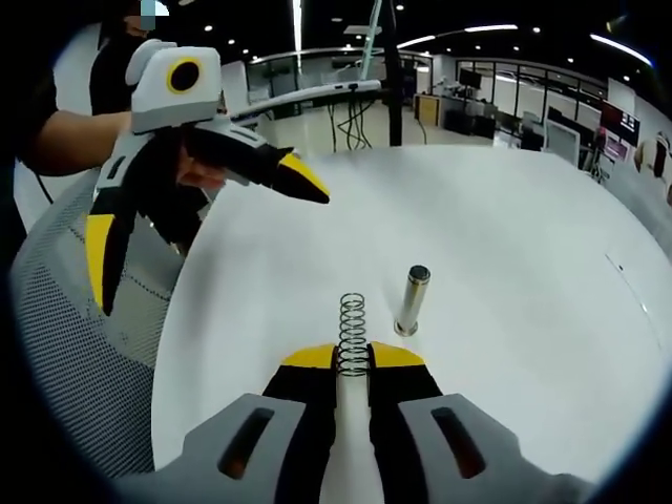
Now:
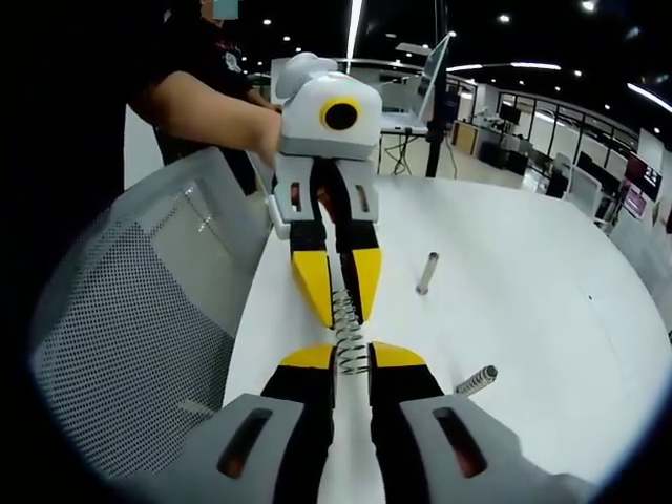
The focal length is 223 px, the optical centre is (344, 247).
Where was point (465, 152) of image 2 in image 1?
[430, 124]
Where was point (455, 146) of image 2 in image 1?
[419, 120]
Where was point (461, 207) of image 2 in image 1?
[441, 173]
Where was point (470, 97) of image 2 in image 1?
[427, 69]
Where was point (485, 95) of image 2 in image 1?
[442, 65]
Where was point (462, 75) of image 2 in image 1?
[416, 49]
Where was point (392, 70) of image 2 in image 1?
[343, 56]
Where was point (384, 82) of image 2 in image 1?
[339, 69]
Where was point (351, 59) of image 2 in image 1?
[300, 51]
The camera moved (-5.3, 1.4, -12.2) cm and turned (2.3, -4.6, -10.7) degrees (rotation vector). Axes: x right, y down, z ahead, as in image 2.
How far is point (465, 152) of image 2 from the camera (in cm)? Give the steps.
Match in image 1: (430, 124)
Lens distortion: too large to triangulate
Estimated depth ≈ 437.8 cm
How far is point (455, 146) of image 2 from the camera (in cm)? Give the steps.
Match in image 1: (419, 120)
Lens distortion: too large to triangulate
Estimated depth ≈ 455.5 cm
